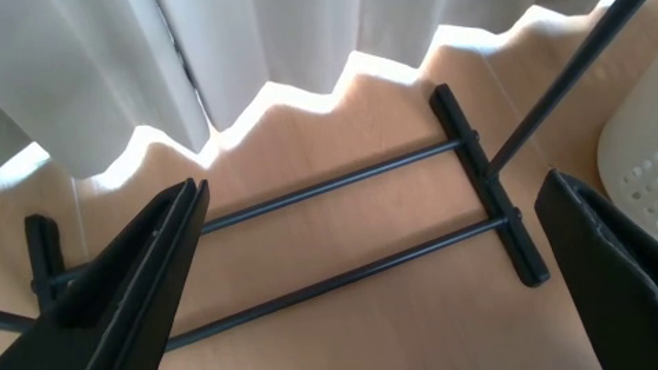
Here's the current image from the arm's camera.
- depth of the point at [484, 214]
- 0.803 metres.
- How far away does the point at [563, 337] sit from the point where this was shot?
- 0.713 metres.
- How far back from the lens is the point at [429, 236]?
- 0.785 metres.
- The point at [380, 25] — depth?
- 0.826 metres.
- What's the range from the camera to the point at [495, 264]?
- 0.764 metres.
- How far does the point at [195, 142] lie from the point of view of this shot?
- 0.800 metres.
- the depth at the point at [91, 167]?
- 0.788 metres.
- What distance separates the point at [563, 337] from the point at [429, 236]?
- 0.270 metres.
